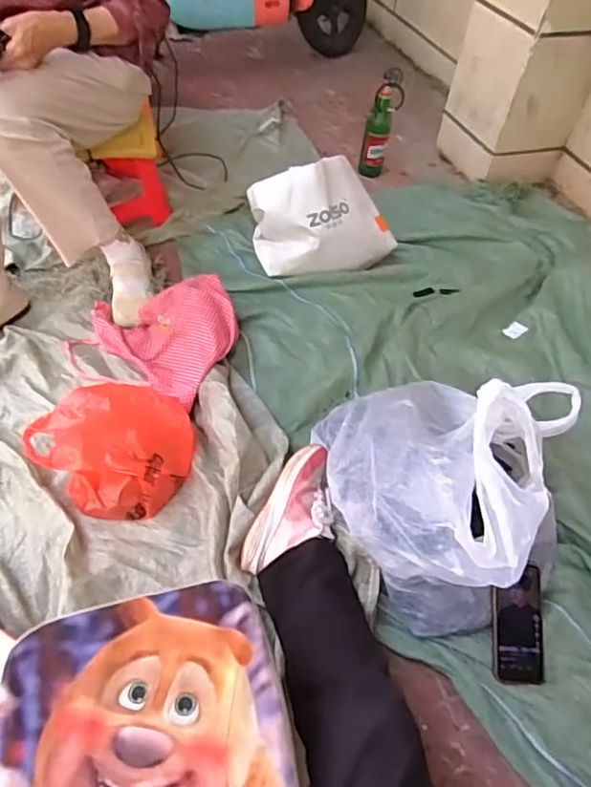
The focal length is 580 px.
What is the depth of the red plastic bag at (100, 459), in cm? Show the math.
Opposite edges: (23, 450), (194, 450)
Actual size: about 28.2 cm
Size in pixels = 194 - 23 = 171 px
Depth = focal length * actual size / size in pixels = 580 * 28.2 / 171 = 95.6 cm
